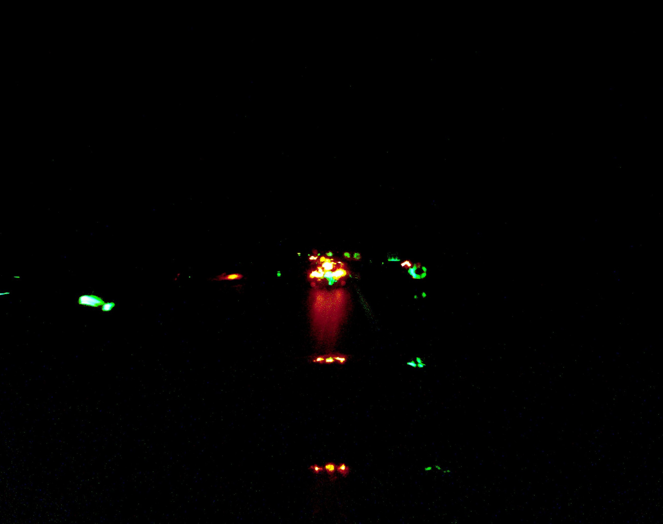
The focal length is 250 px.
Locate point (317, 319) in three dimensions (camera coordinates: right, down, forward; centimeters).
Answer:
(-52, 159, 678)

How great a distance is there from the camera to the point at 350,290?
516 inches

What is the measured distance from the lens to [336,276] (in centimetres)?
1447

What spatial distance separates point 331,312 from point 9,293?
6.04 metres

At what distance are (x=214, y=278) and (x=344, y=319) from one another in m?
4.72

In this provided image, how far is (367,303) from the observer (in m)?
8.83

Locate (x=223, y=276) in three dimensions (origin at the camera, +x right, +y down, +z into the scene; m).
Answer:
(-4.04, 0.58, 8.87)

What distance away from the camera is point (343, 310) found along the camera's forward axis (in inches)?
302

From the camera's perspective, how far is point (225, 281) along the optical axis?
30.3ft

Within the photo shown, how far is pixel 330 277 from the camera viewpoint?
47.6 ft

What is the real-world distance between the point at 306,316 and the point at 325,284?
737cm

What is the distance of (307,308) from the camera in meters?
8.39

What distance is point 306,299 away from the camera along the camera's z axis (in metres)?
10.4

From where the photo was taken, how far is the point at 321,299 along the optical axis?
411 inches

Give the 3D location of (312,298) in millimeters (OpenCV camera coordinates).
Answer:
(-1030, 1620, 10699)
